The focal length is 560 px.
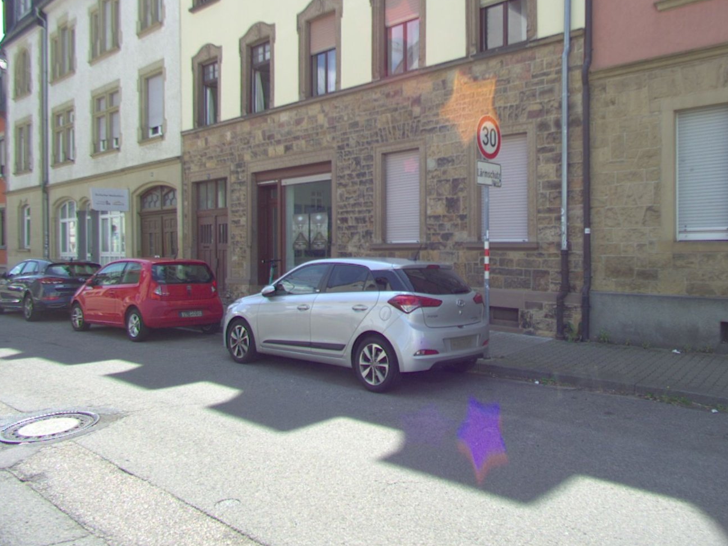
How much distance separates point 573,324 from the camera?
28.3 ft

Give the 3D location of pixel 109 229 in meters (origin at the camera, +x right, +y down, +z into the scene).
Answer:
(-9.05, -1.53, 20.85)

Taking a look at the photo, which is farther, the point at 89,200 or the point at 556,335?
the point at 89,200

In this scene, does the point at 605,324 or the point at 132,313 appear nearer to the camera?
the point at 605,324

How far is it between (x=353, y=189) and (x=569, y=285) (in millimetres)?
5170

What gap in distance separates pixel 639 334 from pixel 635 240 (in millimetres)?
1326

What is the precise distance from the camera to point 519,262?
931cm

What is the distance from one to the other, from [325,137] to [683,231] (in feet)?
25.0

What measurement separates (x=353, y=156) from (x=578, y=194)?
5.06 m

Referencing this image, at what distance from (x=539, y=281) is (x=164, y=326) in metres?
6.53

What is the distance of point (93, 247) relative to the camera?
2141 centimetres

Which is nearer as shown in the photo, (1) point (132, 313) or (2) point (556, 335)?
(2) point (556, 335)

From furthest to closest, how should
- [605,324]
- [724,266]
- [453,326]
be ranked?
[605,324], [724,266], [453,326]

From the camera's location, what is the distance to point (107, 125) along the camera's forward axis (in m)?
20.3

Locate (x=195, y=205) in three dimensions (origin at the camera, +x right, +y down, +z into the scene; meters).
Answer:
(-4.84, -1.91, 16.62)

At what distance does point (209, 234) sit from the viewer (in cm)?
1670

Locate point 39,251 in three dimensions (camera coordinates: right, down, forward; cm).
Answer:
(-1335, -92, 2441)

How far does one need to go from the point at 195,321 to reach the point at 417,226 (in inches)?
176

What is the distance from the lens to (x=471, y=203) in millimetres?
9898

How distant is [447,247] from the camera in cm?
1030

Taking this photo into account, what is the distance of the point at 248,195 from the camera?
47.7ft

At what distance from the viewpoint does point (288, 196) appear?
559 inches

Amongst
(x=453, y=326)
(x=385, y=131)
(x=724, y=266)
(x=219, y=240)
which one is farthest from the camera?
(x=219, y=240)
